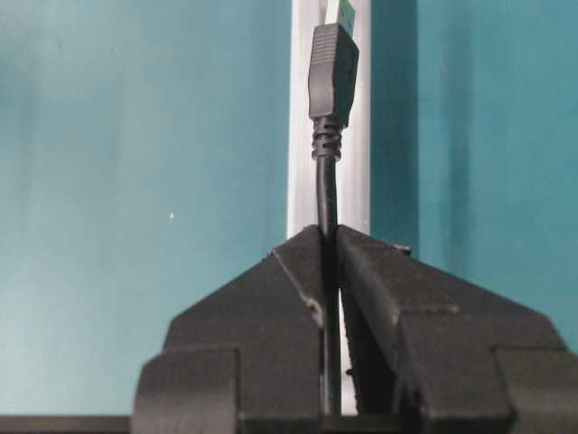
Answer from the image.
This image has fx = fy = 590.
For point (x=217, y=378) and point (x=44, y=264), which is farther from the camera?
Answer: point (x=44, y=264)
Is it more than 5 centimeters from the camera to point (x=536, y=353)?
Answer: Yes
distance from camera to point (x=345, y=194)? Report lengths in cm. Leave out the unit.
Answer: 20.7
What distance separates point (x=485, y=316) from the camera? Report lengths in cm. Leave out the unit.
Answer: 8.0
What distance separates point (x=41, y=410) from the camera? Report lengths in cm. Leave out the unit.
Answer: 23.6
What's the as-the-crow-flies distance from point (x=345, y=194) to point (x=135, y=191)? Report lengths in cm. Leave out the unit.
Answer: 9.3
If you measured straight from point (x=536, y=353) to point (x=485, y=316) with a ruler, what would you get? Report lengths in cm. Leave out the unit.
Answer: 0.9
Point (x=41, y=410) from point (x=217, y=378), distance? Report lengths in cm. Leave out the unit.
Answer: 19.9
